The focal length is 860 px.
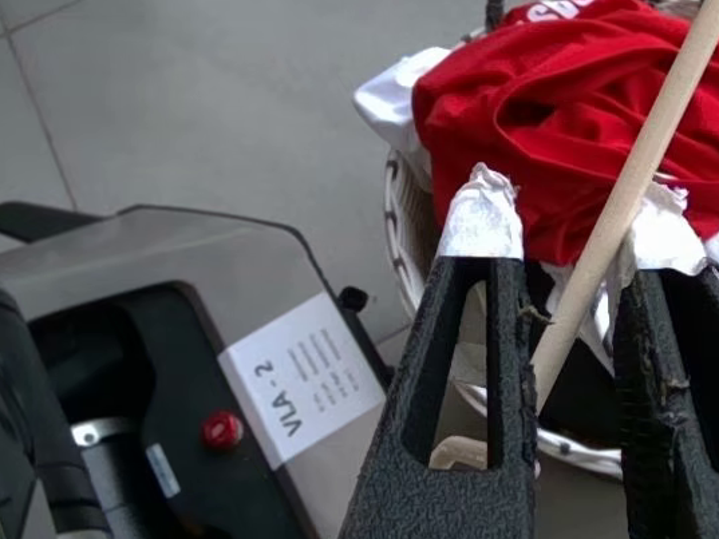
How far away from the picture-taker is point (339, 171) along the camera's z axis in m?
1.030

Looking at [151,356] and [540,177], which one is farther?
[151,356]

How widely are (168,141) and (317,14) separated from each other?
9.60 inches

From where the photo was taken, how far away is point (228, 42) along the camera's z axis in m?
1.125

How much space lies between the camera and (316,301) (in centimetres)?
69.8

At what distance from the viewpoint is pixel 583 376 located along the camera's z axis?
1.842ft

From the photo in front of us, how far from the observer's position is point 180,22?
1.152 metres

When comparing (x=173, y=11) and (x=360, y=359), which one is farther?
(x=173, y=11)

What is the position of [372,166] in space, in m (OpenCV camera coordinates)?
(0.018, -0.122, 1.027)

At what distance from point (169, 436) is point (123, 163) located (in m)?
0.492

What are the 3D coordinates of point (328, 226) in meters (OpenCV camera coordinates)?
(-0.032, -0.051, 1.011)

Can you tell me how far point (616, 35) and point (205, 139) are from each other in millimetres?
652

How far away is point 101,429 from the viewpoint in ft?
2.511

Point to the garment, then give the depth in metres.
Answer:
[620, 102], 0.533 metres

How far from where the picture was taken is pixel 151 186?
1.078m

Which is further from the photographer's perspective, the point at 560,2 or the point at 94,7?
the point at 94,7

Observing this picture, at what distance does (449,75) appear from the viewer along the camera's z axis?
22.31 inches

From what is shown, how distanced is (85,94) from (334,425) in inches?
26.44

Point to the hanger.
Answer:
[682,74]
